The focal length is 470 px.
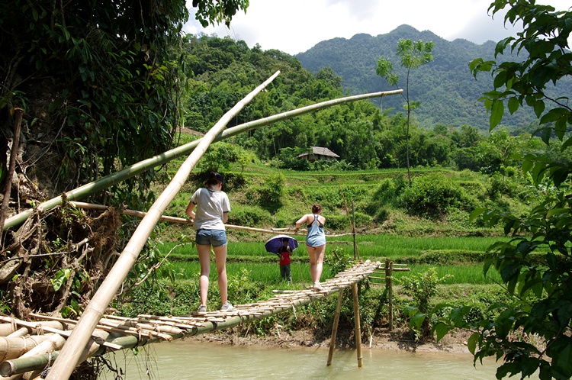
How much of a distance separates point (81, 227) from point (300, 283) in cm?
679

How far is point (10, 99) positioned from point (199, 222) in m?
1.41

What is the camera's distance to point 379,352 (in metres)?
7.94

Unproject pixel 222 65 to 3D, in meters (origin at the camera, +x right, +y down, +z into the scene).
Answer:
(-5.22, -10.22, 38.78)

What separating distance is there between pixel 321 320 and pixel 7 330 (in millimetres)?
7026

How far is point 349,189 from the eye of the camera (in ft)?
62.6

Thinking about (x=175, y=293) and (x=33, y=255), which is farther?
(x=175, y=293)

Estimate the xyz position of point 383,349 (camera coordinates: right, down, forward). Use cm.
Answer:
(165, 270, 805)

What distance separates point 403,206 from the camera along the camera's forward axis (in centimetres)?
1711

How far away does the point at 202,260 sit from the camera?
3.41m

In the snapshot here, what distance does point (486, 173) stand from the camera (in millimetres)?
20922

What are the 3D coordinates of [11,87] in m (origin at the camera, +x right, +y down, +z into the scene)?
(-1.77, -0.66, 3.06)

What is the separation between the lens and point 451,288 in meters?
9.11

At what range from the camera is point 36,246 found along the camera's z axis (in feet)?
8.93

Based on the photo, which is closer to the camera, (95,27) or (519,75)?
(519,75)

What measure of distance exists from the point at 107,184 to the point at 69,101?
33.0 inches

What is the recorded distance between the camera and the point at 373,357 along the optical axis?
774 cm

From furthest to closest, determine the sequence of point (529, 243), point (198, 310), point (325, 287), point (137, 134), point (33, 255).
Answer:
point (325, 287)
point (137, 134)
point (198, 310)
point (33, 255)
point (529, 243)

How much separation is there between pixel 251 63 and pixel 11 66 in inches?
1555

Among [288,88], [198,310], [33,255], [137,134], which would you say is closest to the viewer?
[33,255]

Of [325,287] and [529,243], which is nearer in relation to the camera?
[529,243]

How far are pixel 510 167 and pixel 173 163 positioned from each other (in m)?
13.2

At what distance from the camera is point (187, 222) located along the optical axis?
3695 millimetres
